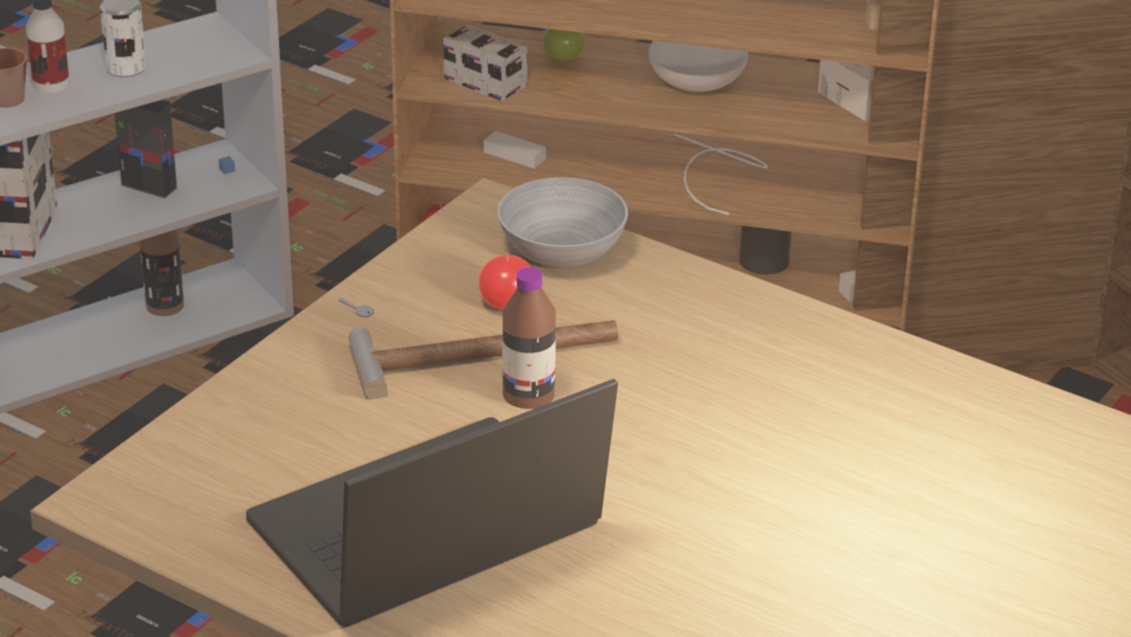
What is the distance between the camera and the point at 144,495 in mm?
2854

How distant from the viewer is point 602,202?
3.290m

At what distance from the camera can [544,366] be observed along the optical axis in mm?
2967

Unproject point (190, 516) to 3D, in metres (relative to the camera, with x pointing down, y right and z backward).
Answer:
(0.215, -0.408, -2.823)

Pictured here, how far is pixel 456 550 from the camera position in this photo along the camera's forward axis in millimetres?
2703

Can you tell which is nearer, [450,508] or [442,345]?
[450,508]

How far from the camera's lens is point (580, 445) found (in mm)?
2718

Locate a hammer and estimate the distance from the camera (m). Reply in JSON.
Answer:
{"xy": [453, 351], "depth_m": 3.052}

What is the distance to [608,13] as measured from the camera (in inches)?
166.58

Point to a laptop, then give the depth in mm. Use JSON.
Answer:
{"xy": [445, 506], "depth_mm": 2648}

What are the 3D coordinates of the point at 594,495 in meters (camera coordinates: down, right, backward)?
(0.190, 0.031, -2.785)

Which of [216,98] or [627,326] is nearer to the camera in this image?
[627,326]

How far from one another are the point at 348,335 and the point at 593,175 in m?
1.416

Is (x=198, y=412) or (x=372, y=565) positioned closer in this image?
(x=372, y=565)

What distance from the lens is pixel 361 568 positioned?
8.631 ft

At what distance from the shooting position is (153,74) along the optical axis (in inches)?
169.94

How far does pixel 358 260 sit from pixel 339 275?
0.191ft

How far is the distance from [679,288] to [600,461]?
1.633ft

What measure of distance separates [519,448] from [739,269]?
188.6 cm
